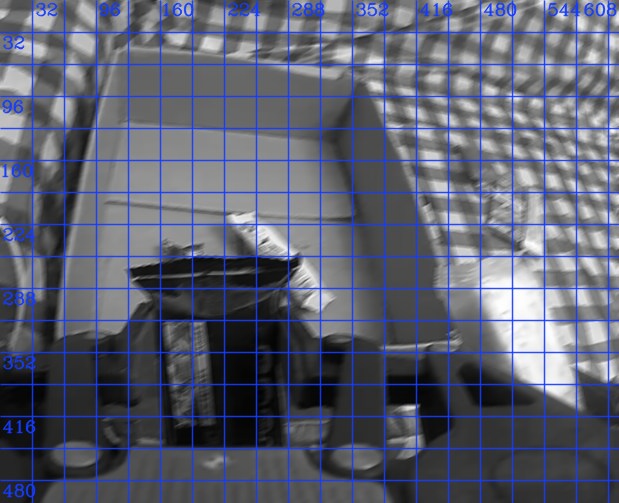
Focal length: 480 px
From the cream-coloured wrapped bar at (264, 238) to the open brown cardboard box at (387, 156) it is 14.7 centimeters.
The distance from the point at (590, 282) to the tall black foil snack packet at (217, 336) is 62.5 centimeters.
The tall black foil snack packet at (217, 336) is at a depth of 14.3 centimeters.
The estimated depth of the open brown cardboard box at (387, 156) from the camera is 46.4 centimeters.
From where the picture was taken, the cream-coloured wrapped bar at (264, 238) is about 43.3 centimeters away.
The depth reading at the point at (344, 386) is 8.6 centimeters.
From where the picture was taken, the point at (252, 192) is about 50.2 centimeters away.
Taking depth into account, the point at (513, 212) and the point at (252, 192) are 38.1 centimeters apart.
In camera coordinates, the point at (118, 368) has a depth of 9.2 centimeters.
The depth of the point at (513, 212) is 63.9 centimeters.
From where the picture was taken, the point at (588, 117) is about 88.7 centimeters away.
